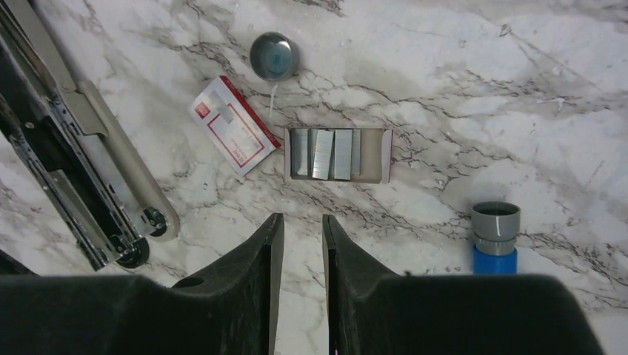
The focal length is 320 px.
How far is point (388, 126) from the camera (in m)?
0.229
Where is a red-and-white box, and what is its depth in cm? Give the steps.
Location: (234, 127)
Edge pixels: (204, 90), (261, 160)
Apparent size = √((261 - 204)² + (160 - 90)²) = 90 px
Real size ≈ 6.8 cm
Depth = focal length · real size / apparent size = 320 · 6.8 / 90 = 24.2 cm
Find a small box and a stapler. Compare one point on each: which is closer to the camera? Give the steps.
Small box: pixel (365, 142), depth ≈ 23.0 cm
Stapler: pixel (59, 126), depth ≈ 26.1 cm
Compare the depths: 23.0 < 26.1
Closer: small box
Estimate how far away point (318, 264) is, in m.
0.268
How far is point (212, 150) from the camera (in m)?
0.264
